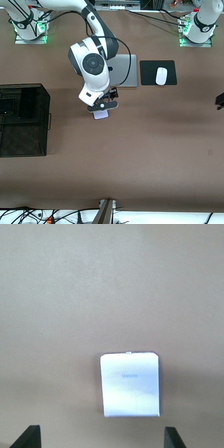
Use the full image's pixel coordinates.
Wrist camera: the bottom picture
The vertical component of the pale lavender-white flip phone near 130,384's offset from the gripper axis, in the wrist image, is 10 mm up.
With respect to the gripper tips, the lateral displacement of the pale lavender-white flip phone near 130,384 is 28 mm to the right.
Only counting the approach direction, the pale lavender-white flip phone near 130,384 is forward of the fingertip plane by 108 mm.
